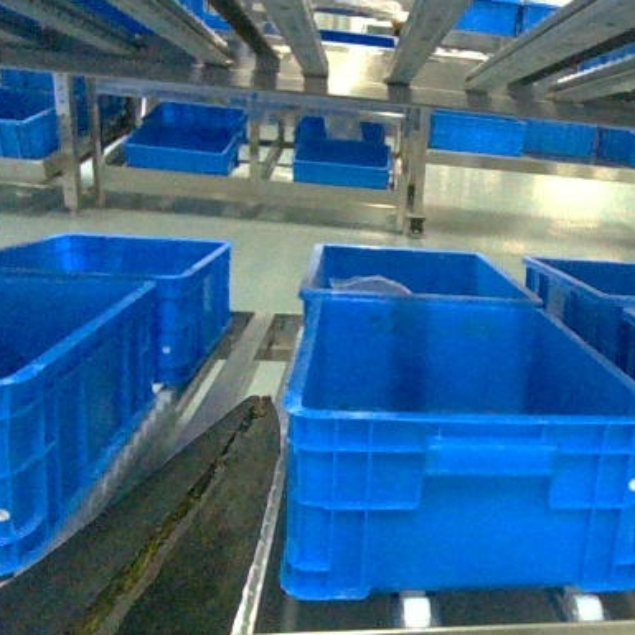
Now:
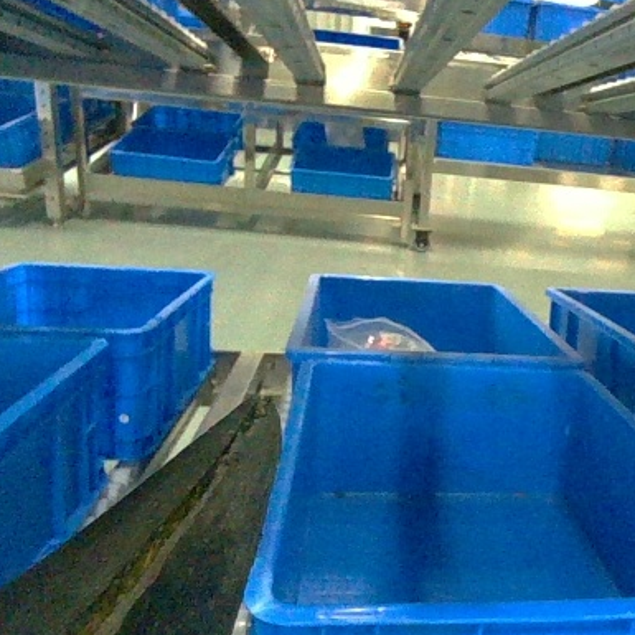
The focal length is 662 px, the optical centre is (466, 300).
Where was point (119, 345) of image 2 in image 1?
[163, 288]
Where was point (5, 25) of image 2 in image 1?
[64, 26]
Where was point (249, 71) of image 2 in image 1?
[263, 66]
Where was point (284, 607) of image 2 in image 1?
[310, 410]
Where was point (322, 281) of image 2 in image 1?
[325, 249]
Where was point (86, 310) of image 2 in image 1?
[123, 273]
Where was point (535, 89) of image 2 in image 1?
[504, 80]
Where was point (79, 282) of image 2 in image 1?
[117, 249]
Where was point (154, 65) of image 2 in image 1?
[183, 60]
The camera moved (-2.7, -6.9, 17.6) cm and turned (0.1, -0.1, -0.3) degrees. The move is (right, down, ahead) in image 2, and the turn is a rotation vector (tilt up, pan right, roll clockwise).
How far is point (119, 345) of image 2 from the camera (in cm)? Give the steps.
In image 1: (163, 288)
Lens distortion: small
With the camera's turn undone = (163, 288) rotated by (-0.1, 0.1, 0.3) degrees = (164, 288)
Shift in y = 288 − 345 = -57 px
Pixels from centre = 288 − 300 = -12 px
Depth = (focal length × move down − pixels from centre × move ahead) ÷ shift = (662 × (-6.9) − (-12) × 17.6) ÷ (-57) = (-4567.8 − (-211.2)) ÷ (-57) = -4356.6 ÷ (-57) = 76.4 cm
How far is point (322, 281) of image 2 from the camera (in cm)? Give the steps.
In image 1: (325, 249)
Lens distortion: small
With the camera's turn undone = (325, 249) rotated by (-0.1, 0.1, 0.3) degrees = (326, 249)
Shift in y = 249 − 281 = -32 px
Pixels from centre = 249 − 300 = -51 px
Depth = (focal length × move down − pixels from centre × move ahead) ÷ shift = (662 × (-6.9) − (-51) × 17.6) ÷ (-32) = (-4567.8 − (-897.6)) ÷ (-32) = -3670.2 ÷ (-32) = 114.7 cm
